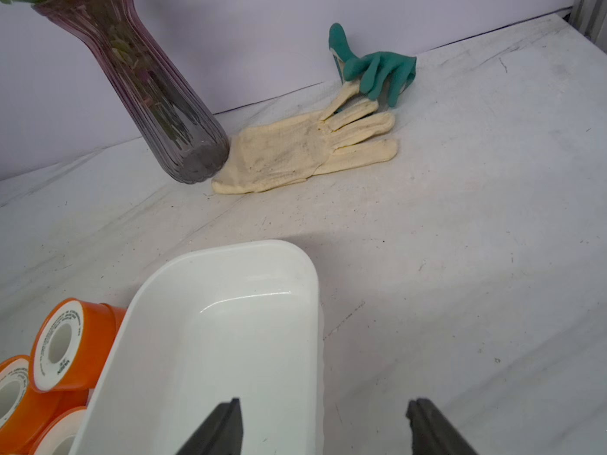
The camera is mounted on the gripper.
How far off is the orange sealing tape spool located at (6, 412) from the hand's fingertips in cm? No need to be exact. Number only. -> 32
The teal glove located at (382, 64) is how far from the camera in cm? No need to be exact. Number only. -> 38
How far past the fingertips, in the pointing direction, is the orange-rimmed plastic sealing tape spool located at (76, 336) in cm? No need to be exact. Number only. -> 12
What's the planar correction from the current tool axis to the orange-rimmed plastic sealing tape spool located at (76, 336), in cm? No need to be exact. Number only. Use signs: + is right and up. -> (-20, -8)
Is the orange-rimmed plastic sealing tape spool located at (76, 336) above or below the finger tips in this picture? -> above
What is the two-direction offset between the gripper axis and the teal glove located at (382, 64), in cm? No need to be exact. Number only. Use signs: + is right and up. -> (8, 12)
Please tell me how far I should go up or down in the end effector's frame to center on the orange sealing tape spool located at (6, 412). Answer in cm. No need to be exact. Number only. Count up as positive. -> -14
